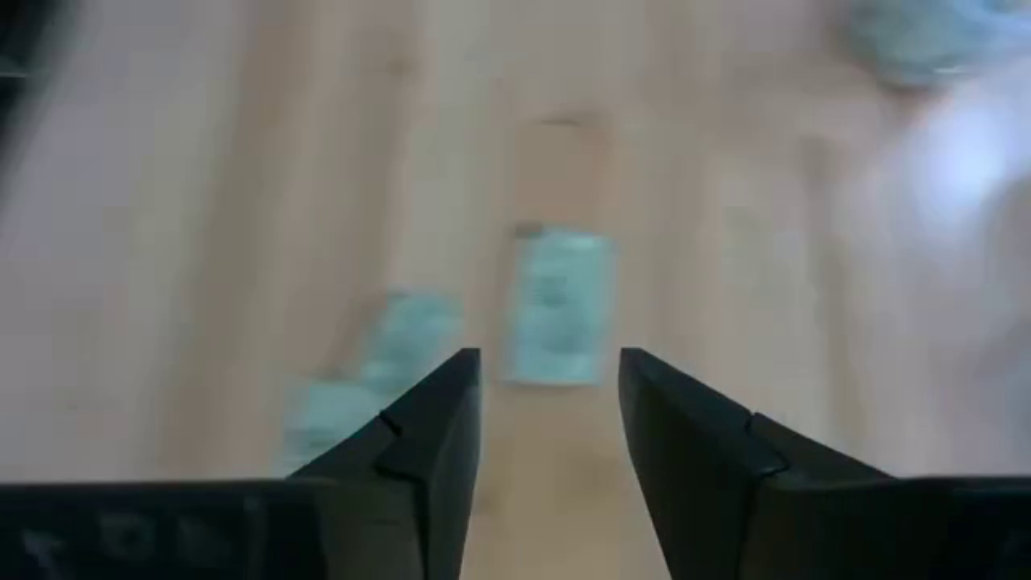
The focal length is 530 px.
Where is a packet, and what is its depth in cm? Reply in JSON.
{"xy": [559, 306], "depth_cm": 19.8}
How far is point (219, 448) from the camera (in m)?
0.169
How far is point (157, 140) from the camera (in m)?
0.196
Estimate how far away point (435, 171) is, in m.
0.208
